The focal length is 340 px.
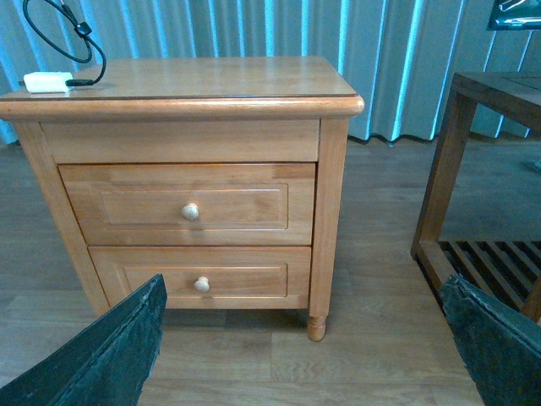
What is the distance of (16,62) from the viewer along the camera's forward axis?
142.0cm

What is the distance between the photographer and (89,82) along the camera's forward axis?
0.466 meters

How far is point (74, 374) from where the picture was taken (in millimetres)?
64

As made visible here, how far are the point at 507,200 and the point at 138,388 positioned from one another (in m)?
1.317

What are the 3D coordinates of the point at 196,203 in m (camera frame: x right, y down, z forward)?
(-0.112, -0.005, 0.505)

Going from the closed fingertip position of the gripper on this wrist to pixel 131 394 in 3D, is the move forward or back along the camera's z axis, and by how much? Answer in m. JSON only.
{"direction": "back", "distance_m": 0.018}

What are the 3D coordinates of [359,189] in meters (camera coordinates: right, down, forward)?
(0.314, -0.064, 1.198)

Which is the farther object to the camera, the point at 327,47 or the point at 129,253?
the point at 327,47

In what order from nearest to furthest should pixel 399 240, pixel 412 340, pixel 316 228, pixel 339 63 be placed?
pixel 316 228
pixel 412 340
pixel 399 240
pixel 339 63

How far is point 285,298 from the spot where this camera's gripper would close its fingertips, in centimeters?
52.8

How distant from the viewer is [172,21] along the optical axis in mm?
1344

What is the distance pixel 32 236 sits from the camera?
3.288 feet

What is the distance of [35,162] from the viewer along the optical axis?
0.474 m

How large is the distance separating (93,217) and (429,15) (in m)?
1.398

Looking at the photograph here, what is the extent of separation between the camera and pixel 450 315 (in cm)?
9.4

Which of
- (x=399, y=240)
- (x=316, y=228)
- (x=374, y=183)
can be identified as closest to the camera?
(x=316, y=228)

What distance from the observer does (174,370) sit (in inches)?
24.81

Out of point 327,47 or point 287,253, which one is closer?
point 287,253

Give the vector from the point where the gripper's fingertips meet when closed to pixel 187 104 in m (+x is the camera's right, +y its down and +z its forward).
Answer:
(-0.113, -0.151, 0.318)

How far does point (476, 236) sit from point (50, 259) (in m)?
1.191

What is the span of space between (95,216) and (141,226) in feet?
0.233

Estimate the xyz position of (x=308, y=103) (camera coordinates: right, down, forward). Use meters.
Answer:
(0.046, -0.128, 0.415)

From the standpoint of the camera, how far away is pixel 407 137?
160.0 cm

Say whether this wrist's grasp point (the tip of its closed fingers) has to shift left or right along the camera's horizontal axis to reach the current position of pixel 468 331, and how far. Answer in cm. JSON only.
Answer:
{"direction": "right", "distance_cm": 4.3}

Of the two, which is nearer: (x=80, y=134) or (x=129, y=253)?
(x=80, y=134)

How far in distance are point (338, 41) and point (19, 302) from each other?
1376 millimetres

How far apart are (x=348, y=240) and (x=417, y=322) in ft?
0.985
